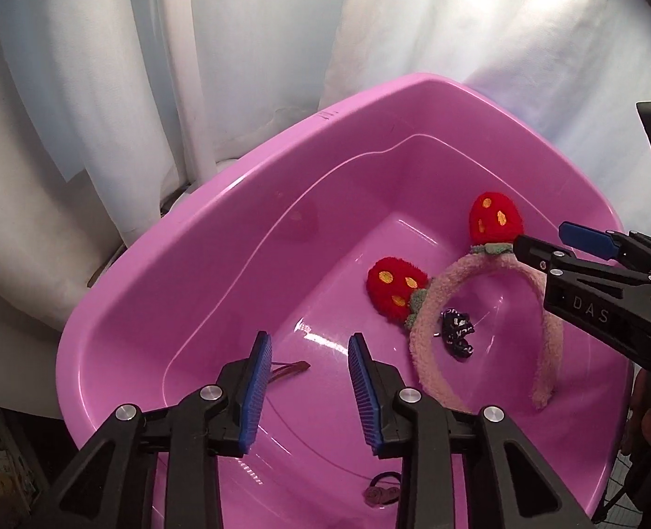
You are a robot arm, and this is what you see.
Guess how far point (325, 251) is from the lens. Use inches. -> It's about 10 in away.
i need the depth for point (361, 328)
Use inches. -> It's roughly 11 in from the lens.
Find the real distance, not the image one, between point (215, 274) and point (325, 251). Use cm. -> About 13 cm apart.
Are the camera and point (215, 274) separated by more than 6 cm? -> yes
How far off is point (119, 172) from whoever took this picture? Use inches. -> About 7 in.
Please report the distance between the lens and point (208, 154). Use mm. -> It's 274 mm away.
